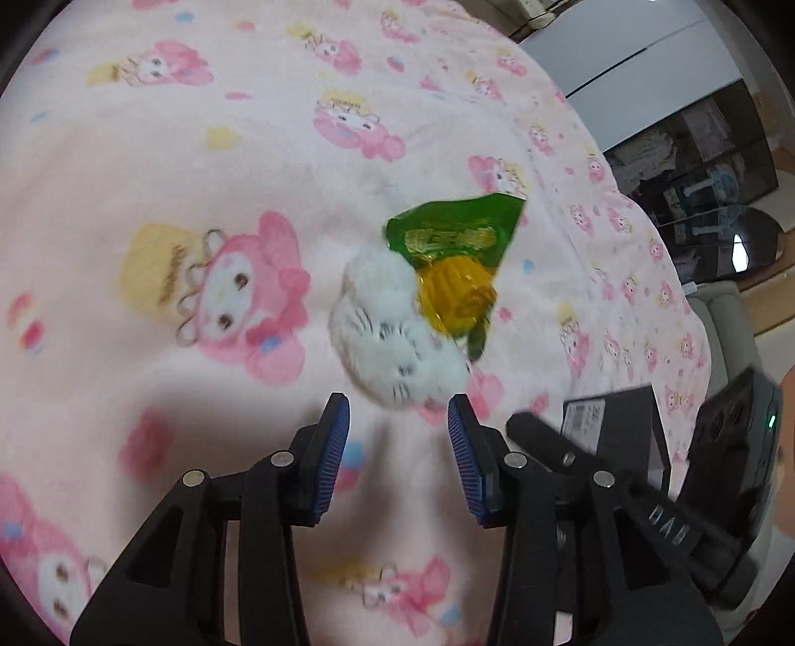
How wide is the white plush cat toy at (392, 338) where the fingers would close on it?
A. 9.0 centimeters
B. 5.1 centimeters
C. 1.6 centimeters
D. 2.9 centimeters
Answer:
B
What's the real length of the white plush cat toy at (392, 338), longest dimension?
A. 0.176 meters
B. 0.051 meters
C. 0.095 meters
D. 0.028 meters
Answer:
C
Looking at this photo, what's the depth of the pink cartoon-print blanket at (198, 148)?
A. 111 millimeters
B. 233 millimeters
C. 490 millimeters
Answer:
A
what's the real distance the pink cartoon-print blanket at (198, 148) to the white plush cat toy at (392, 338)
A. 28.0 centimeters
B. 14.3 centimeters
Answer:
B
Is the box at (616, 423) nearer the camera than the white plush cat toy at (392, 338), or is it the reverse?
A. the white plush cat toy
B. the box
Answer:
A
